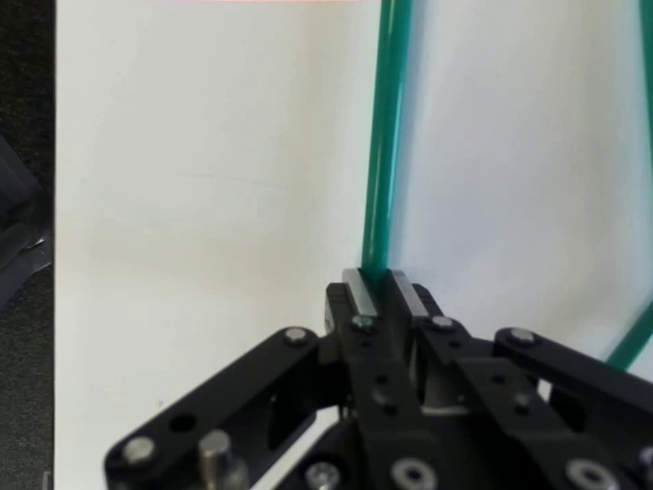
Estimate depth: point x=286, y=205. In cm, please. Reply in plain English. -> Point x=286, y=205 appears at a camera distance of 15.7 centimeters.
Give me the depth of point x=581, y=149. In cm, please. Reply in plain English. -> The estimated depth of point x=581, y=149 from the camera is 16.6 centimeters.
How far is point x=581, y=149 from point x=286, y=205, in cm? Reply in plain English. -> The straight-line distance between point x=581, y=149 and point x=286, y=205 is 10.1 centimeters.
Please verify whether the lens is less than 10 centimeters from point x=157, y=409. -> No.
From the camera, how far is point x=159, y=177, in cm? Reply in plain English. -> Looking through the camera, point x=159, y=177 is about 14.7 centimeters away.
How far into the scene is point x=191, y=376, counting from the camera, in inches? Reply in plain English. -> From where the picture was taken, point x=191, y=376 is about 7.1 inches away.
